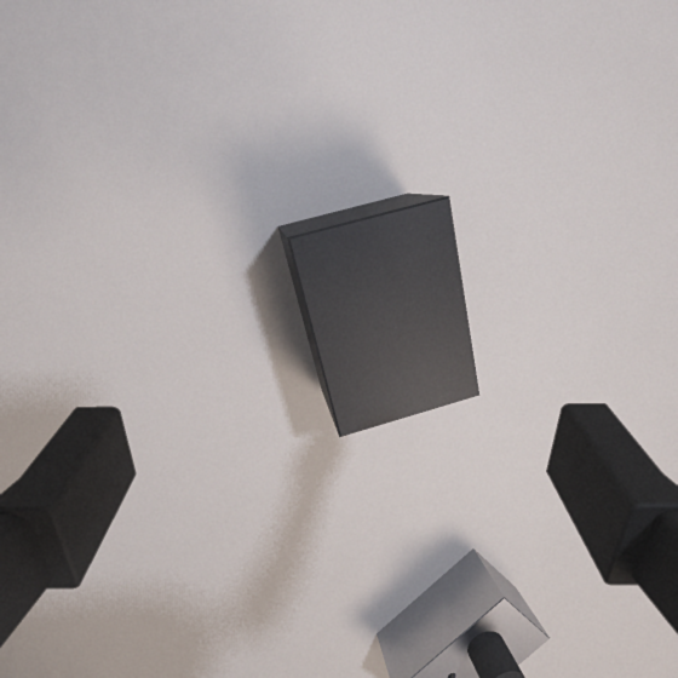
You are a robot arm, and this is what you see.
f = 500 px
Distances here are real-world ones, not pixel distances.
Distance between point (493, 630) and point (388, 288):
20.3 cm
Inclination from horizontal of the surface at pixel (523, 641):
0°
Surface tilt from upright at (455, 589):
0°
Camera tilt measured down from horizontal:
70°
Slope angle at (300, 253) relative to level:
1°
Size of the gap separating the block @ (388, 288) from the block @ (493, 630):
12.6 cm
